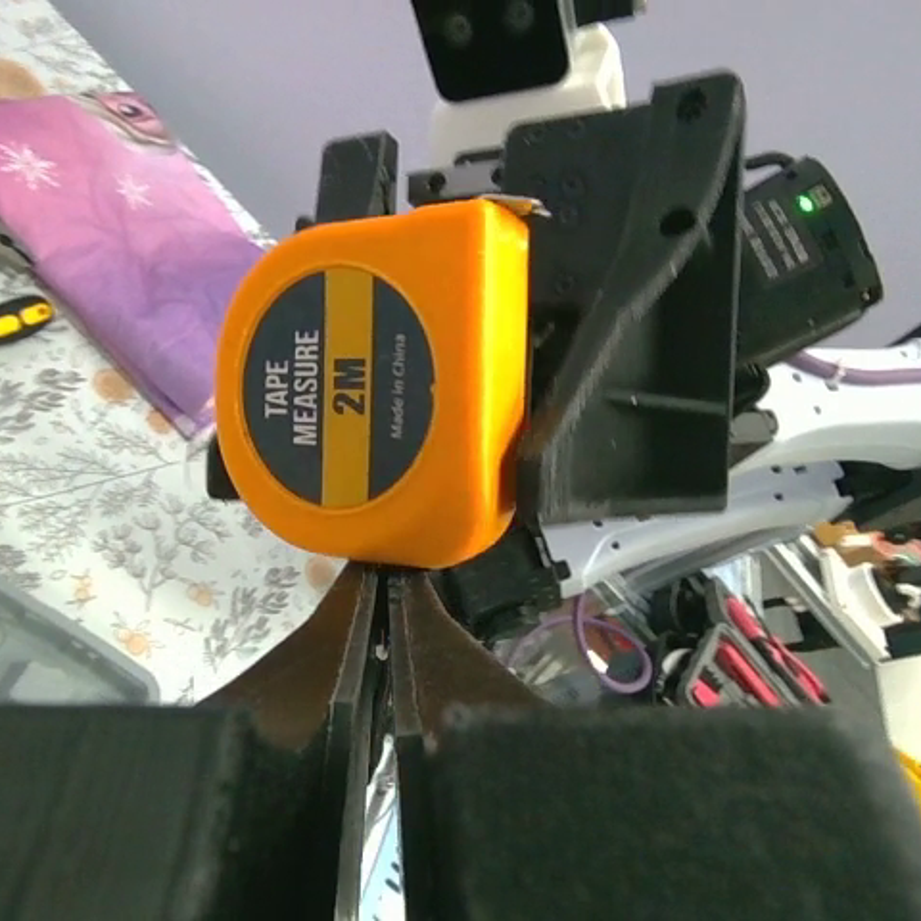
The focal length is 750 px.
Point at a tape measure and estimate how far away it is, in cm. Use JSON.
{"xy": [369, 388], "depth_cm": 12.5}
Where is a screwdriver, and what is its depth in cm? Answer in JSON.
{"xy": [16, 317], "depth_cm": 46.4}
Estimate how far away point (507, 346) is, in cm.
12.2
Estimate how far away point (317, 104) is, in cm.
69.8
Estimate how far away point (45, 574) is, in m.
0.425
